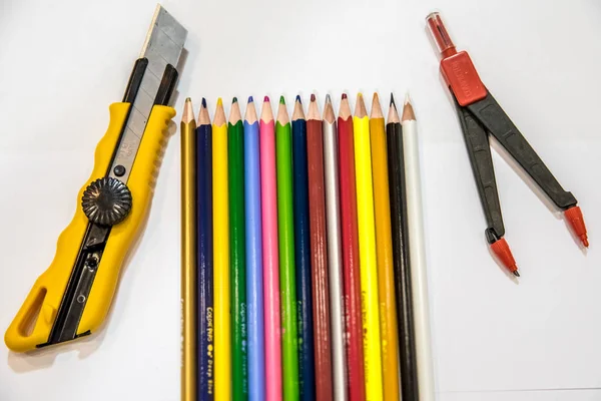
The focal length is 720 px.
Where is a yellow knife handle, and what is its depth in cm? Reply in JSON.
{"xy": [74, 234], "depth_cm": 32.7}
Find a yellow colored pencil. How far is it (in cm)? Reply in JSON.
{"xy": [368, 253], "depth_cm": 32.9}
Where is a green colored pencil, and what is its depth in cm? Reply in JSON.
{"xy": [236, 251], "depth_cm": 32.8}
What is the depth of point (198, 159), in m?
0.336
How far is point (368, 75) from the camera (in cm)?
35.6
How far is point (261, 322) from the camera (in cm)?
32.5
